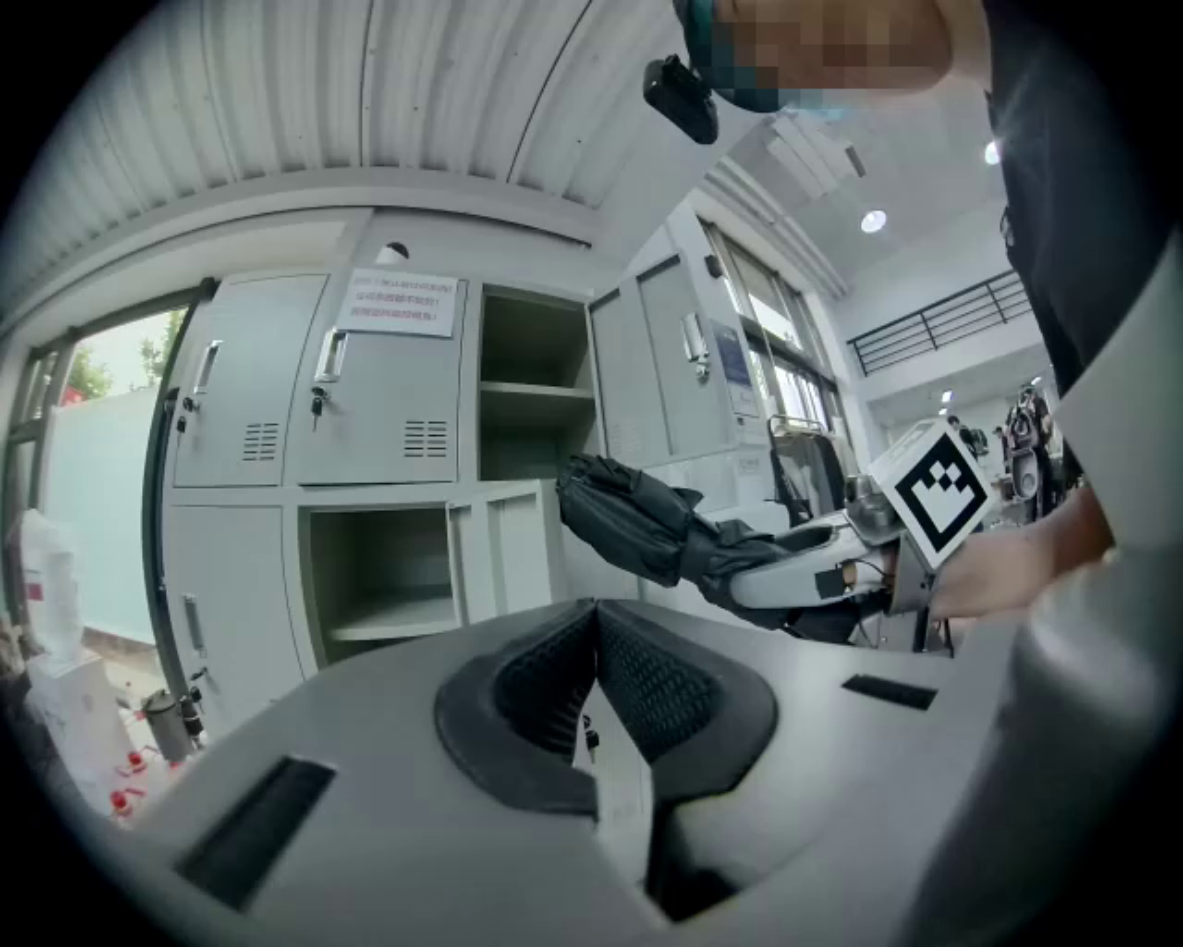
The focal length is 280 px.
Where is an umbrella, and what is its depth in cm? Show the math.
Pixel: (642, 524)
Edges: (658, 584), (696, 492)
Span in the image = √((696 − 658)² + (584 − 492)²) = 100 px
True span ≈ 9.3 cm
Depth = focal length × true span / span in the image = 280 × 9.3 / 100 = 26.0 cm
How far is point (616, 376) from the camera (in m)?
0.56
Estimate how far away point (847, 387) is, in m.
3.27
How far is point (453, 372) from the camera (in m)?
0.46
